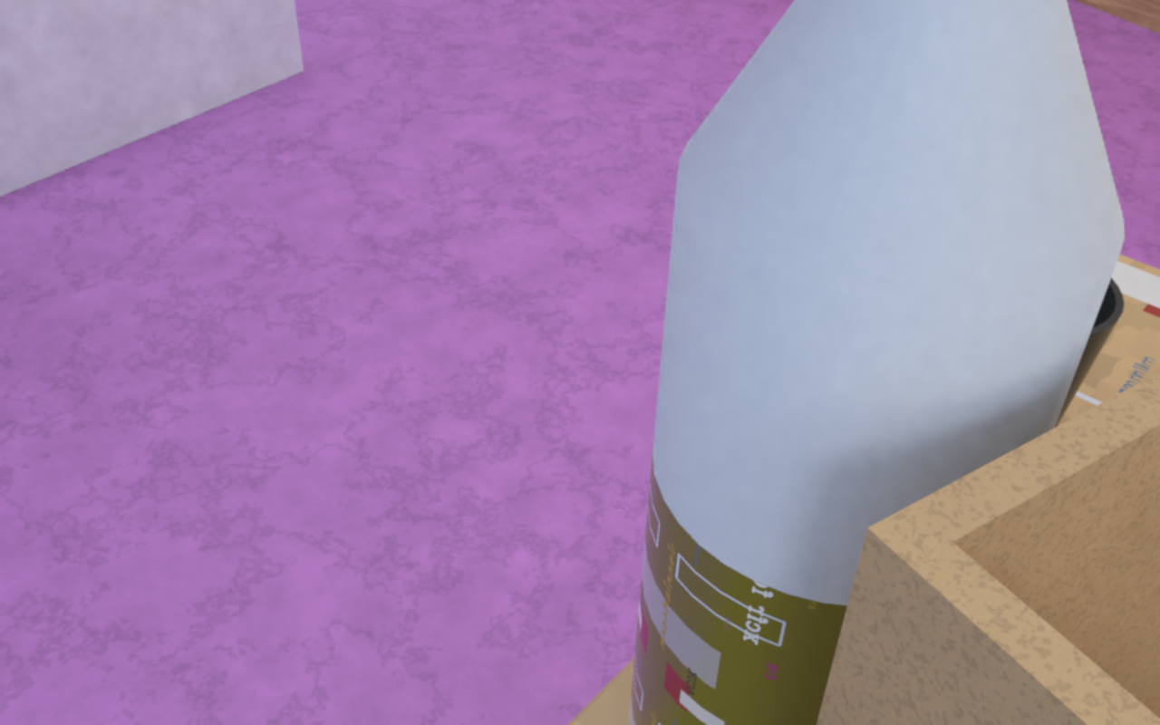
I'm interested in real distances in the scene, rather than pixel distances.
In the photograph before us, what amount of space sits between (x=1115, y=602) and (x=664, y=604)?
4.02 inches

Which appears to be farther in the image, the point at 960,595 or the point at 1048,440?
the point at 1048,440

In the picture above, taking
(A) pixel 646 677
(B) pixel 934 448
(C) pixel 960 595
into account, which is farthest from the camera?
(A) pixel 646 677

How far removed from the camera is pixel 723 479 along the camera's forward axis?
25.0 centimetres

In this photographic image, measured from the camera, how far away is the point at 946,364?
0.213 meters

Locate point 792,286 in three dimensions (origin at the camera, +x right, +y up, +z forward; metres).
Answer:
(0.038, 0.013, 0.212)

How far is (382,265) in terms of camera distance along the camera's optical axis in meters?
1.809

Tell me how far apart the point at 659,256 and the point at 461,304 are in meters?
0.324

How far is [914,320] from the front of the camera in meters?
0.207

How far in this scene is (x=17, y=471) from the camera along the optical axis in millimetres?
1449

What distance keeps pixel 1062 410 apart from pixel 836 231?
1.054 feet

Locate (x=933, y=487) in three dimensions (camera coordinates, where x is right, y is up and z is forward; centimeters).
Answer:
(6.9, -2.4, 23.3)

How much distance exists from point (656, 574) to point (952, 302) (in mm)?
118

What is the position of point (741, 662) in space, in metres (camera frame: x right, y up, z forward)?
(0.038, -0.070, 0.278)

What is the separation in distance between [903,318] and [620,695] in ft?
0.819

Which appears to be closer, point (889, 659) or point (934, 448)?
point (889, 659)

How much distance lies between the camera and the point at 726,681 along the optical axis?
0.285 m

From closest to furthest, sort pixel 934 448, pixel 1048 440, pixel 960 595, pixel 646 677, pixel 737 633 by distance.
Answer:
pixel 960 595, pixel 1048 440, pixel 934 448, pixel 737 633, pixel 646 677

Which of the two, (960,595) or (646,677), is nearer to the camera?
(960,595)

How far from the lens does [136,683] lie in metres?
1.218

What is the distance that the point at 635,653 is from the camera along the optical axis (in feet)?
1.101

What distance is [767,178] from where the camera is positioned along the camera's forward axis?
0.215 meters

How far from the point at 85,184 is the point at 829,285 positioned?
1.978 m
